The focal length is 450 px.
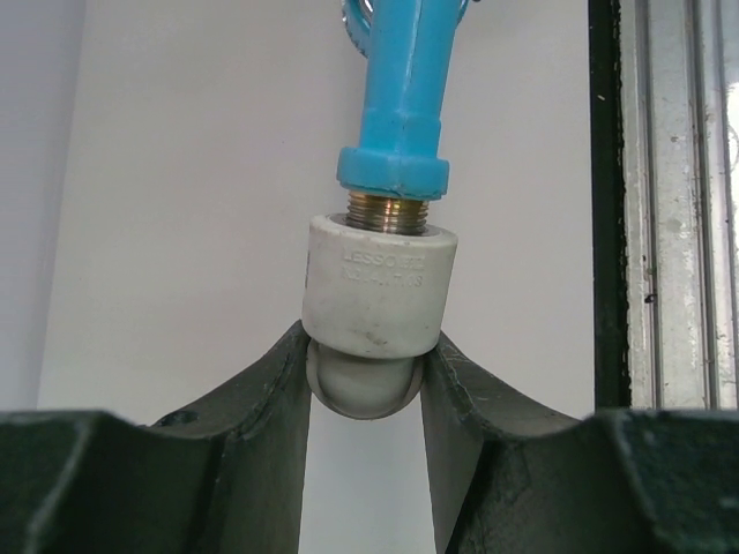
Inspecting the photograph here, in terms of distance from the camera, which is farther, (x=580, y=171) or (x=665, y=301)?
(x=580, y=171)

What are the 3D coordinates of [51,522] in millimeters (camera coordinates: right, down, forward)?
(-22, 17, 31)

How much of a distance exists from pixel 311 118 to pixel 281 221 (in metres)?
0.109

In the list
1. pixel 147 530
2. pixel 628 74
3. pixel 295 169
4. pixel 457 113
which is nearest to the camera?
pixel 147 530

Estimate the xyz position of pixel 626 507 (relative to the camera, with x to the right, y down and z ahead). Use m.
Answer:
(0.020, 0.018, 0.034)

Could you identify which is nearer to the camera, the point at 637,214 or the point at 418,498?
the point at 637,214

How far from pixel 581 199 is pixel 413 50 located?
0.914 feet

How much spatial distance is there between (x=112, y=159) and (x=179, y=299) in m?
0.245

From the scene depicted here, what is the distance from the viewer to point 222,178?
0.503m

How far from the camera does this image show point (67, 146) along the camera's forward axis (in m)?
0.663

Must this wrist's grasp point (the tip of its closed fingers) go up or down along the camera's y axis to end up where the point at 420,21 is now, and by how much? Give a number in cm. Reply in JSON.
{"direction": "up", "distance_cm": 7.3}

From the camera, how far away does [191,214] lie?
51.9cm

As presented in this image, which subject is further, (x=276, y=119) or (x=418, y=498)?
(x=276, y=119)

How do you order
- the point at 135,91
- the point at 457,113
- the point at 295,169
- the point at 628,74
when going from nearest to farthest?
the point at 628,74, the point at 457,113, the point at 295,169, the point at 135,91

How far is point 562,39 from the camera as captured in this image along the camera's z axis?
352mm

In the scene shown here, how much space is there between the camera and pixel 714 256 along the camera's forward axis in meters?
0.292

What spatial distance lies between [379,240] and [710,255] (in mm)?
293

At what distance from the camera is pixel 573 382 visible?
12.67 inches

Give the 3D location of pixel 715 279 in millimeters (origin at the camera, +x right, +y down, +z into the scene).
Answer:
(223, 1, 290)

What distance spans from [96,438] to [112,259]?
62.9cm

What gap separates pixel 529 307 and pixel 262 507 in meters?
0.300

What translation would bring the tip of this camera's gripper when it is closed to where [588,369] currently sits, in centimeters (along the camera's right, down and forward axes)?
(15.6, 4.7, 16.9)

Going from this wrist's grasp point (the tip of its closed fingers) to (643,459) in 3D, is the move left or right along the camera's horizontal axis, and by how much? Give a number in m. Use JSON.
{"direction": "right", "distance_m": 0.022}

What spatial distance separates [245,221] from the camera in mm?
480

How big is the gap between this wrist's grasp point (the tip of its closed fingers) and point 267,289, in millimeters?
324

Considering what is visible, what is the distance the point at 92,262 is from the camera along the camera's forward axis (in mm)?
597

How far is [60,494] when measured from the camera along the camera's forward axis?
1.25 inches
